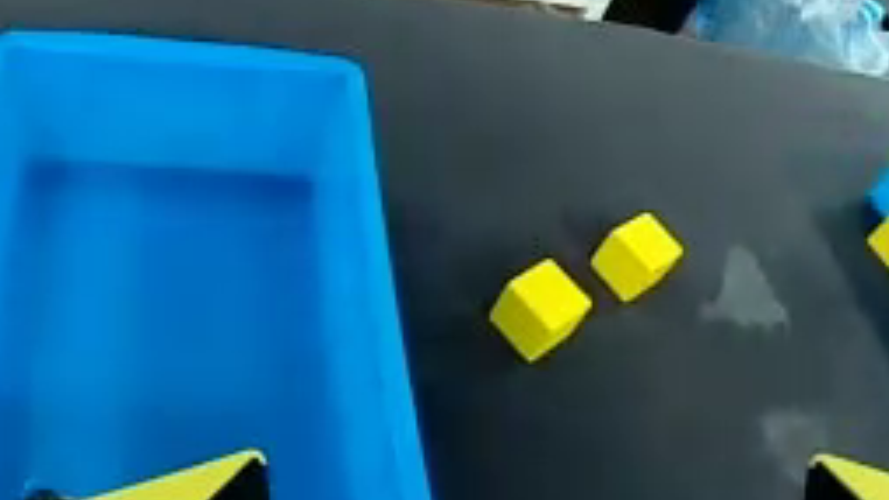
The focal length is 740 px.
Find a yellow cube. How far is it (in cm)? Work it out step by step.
Pixel: (544, 305)
Endpoints: (508, 340), (570, 278)
Apparent size = √((570 - 508)² + (340 - 278)²) = 88 px
Physical size ≈ 4.0 cm
Depth = focal length × physical size / apparent size = 740 × 4.0 / 88 = 33.6 cm
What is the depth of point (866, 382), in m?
0.42
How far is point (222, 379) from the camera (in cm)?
27.0
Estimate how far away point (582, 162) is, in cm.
45.3
